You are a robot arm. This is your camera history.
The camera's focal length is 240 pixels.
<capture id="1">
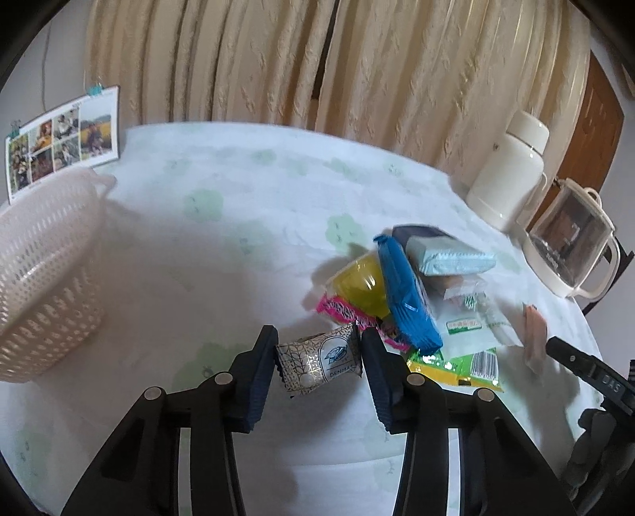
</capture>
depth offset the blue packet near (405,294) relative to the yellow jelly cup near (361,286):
-3.5 cm.
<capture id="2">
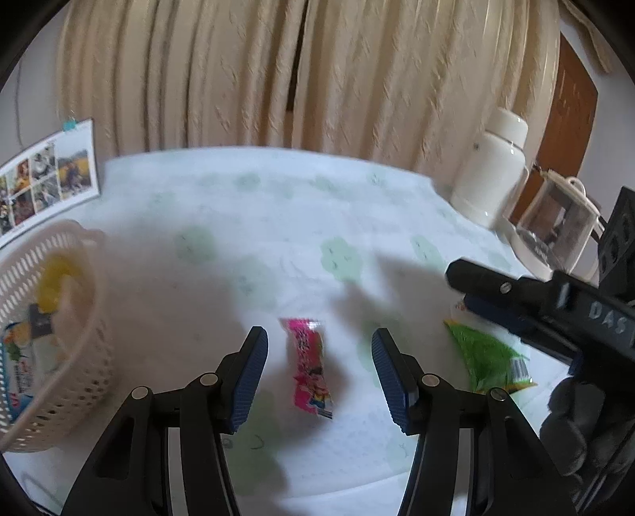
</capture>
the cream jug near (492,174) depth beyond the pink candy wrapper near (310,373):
20.8 cm.
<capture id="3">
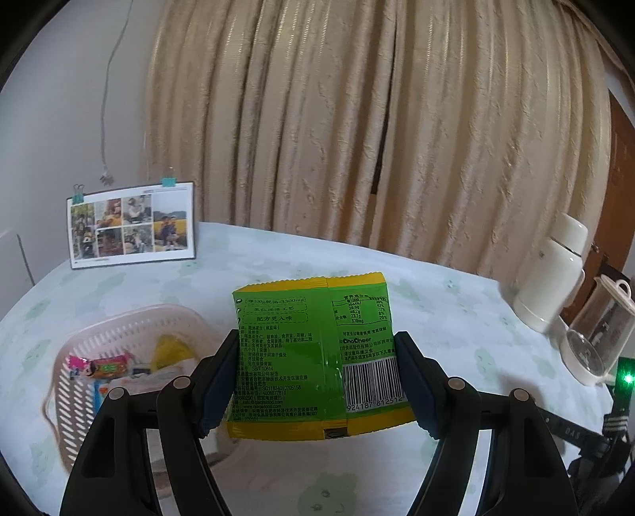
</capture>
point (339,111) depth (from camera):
71.1 cm.
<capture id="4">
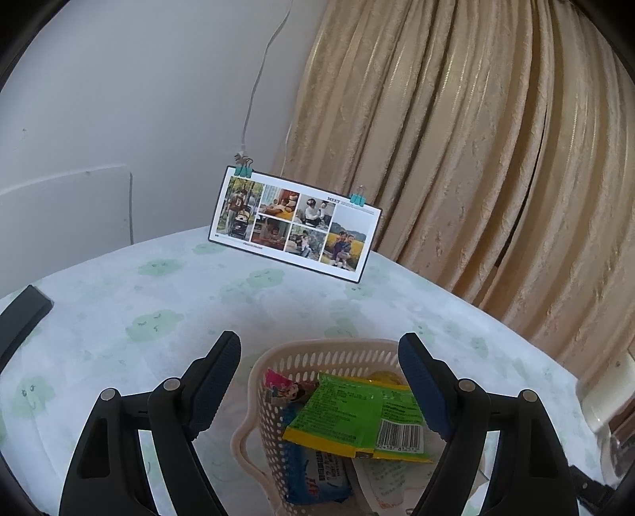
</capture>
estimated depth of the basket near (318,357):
19.3 cm.
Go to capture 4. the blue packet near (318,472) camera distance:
12.7 cm.
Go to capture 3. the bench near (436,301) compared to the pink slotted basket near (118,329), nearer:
The pink slotted basket.
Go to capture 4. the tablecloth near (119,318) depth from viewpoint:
20.7 cm.
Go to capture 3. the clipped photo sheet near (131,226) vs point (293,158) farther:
Point (293,158).
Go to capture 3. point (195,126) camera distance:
73.3 cm.
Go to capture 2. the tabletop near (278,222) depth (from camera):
28.0 cm.
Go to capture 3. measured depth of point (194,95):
67.8 cm.
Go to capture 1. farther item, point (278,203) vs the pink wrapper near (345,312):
Point (278,203).
